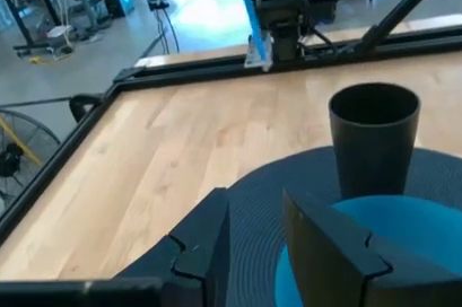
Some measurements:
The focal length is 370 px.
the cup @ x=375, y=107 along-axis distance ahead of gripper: 9.6 inches
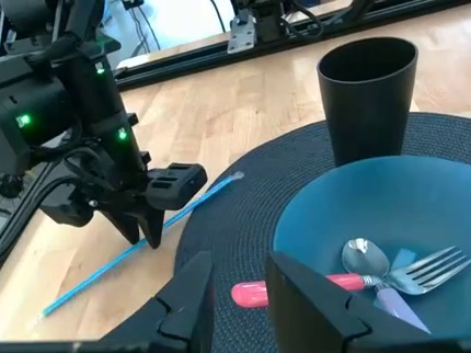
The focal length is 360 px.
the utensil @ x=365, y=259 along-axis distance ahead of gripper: 6.0 inches
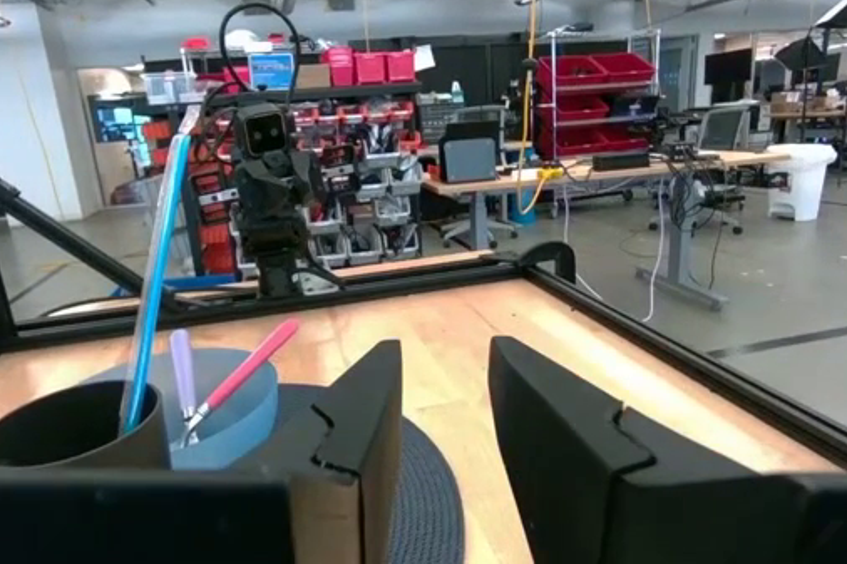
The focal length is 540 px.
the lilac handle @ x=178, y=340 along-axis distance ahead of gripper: 12.7 inches
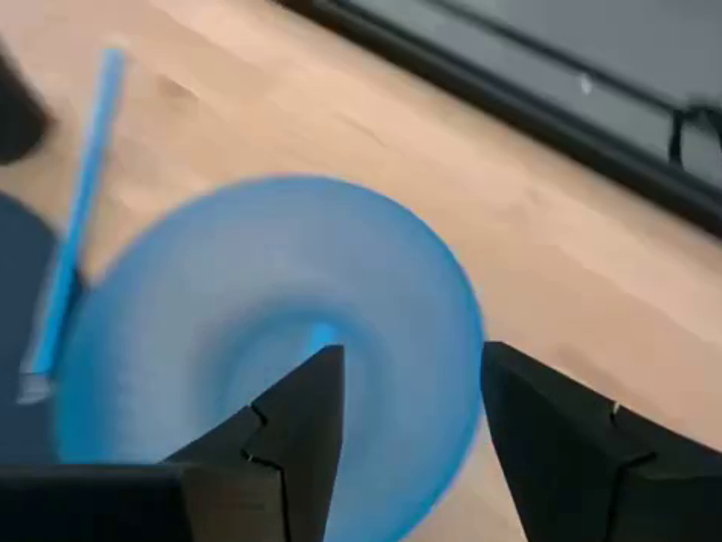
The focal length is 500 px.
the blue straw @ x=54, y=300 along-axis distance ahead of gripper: 6.3 inches
